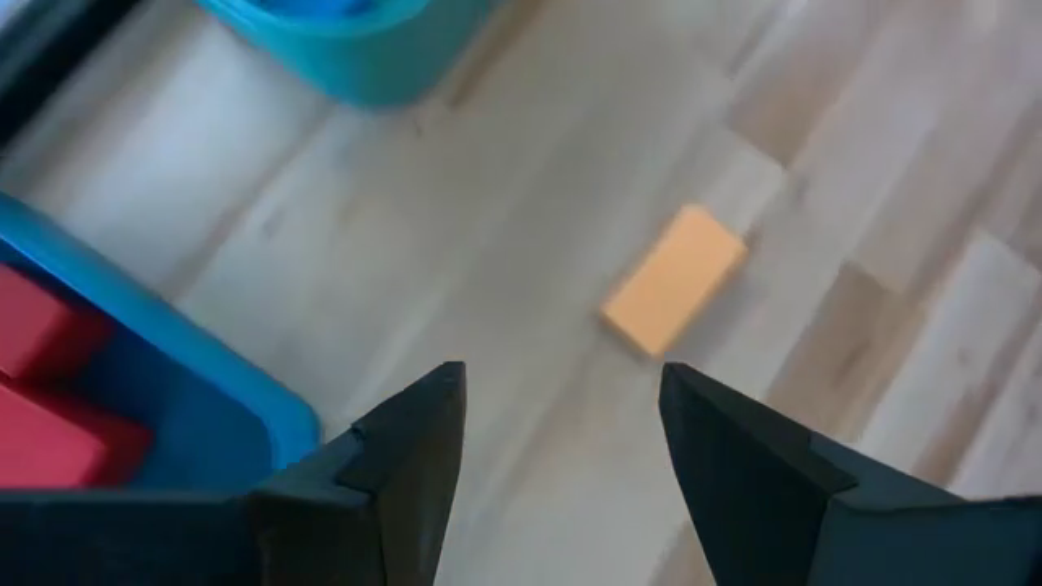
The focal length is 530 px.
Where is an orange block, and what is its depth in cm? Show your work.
Location: (696, 254)
Edge pixels: (628, 336), (719, 225)
Size in pixels = √((719 - 628)² + (336 - 225)²) = 144 px
Actual size ≈ 5.9 cm
Distance = focal length × actual size / size in pixels = 530 × 5.9 / 144 = 21.7 cm
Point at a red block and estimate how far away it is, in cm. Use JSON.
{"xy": [56, 331], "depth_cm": 18.2}
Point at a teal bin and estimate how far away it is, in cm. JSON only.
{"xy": [375, 51], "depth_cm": 16.4}
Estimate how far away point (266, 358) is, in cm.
21.2
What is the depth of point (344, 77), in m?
0.185
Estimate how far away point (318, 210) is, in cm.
22.1
